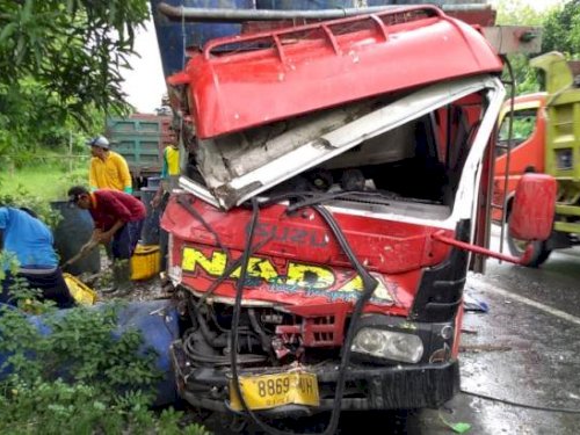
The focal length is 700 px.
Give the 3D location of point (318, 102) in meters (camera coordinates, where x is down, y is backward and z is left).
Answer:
(-0.52, -3.19, -0.13)

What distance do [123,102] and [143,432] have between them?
10.8 feet

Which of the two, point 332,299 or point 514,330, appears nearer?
point 332,299

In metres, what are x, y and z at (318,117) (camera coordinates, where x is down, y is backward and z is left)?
(-0.48, -3.34, -0.14)

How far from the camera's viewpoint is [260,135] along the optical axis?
3343 millimetres

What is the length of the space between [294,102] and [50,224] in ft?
14.2

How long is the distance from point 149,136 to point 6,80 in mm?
11692

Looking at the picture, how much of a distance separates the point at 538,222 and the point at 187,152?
184cm

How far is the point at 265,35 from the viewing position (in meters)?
3.45

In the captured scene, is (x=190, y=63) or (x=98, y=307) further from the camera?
(x=98, y=307)

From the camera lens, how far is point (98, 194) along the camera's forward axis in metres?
7.02

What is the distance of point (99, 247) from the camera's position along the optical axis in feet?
25.4

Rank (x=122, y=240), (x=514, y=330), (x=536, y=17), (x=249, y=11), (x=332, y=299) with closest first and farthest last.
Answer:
(x=332, y=299)
(x=249, y=11)
(x=514, y=330)
(x=122, y=240)
(x=536, y=17)

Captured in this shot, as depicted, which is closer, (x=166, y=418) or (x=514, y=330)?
(x=166, y=418)

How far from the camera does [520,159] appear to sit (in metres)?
7.95

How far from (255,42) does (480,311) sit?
3.71 meters

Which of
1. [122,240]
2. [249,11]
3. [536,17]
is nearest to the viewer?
[249,11]

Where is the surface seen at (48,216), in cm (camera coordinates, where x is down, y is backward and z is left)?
(-1, -673, 232)

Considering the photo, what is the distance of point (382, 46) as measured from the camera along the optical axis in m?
3.34

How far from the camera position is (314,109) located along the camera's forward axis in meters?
3.19

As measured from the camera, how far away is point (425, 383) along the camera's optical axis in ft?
9.95

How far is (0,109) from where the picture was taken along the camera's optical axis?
536 cm

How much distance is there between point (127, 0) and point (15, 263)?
1.71 meters
